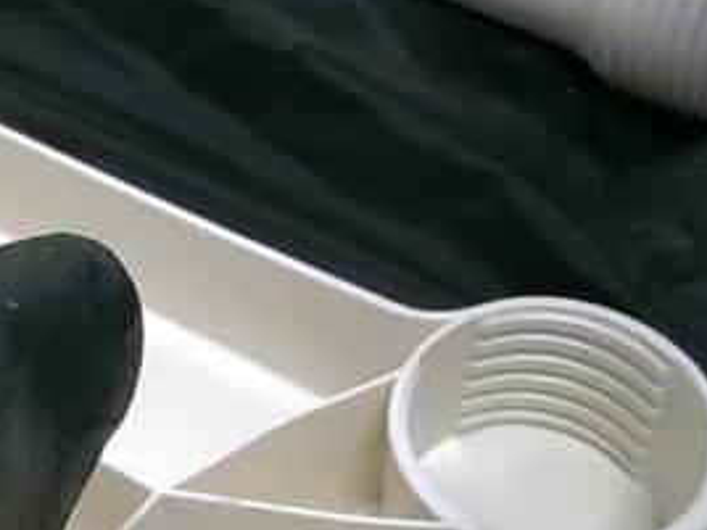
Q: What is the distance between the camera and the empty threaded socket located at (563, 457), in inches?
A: 7.3 in
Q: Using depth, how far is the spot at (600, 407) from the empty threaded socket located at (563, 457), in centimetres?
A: 1.1 cm
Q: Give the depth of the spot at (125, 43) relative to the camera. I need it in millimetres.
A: 274 mm
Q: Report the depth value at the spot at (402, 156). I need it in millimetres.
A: 250 mm
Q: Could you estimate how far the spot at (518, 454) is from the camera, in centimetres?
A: 18.7 cm
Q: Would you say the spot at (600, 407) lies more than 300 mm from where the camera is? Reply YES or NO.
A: NO
